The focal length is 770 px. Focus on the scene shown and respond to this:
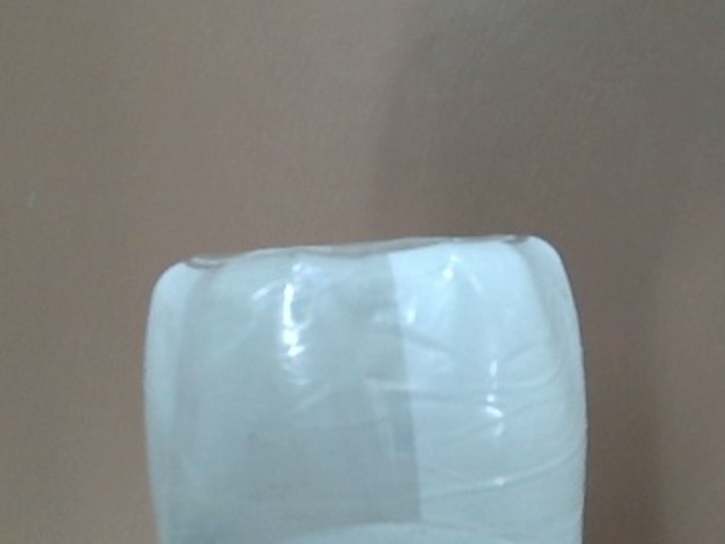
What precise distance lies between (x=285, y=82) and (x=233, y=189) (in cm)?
4.2

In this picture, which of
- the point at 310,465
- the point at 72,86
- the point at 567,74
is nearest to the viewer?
the point at 310,465

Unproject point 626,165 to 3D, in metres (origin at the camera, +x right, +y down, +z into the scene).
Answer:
(0.091, -0.037, 0.260)

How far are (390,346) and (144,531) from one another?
0.738 feet

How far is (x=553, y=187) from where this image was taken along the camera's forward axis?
264mm

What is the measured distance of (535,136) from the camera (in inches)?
10.37

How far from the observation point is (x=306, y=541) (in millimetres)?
103

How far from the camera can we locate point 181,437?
111 millimetres

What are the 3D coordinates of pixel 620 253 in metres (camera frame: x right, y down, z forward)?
(0.091, -0.007, 0.262)

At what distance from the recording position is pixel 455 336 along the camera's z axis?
10.7 centimetres

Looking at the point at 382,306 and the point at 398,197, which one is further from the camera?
the point at 398,197

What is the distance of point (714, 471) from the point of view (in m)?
0.262

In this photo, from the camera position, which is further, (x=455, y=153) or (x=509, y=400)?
(x=455, y=153)

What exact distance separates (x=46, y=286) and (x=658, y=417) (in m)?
0.227

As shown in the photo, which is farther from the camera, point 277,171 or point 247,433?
point 277,171

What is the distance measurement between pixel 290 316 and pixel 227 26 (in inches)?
7.76

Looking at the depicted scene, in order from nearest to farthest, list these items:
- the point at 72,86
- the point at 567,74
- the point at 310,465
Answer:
the point at 310,465 → the point at 567,74 → the point at 72,86

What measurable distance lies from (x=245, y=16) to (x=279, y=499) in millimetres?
210

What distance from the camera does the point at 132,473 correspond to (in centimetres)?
29.4

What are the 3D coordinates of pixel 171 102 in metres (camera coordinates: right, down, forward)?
(-0.066, -0.059, 0.282)

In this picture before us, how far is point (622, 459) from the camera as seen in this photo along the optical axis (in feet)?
0.876

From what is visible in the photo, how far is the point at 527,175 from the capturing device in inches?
10.43

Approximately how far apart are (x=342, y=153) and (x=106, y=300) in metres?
0.101
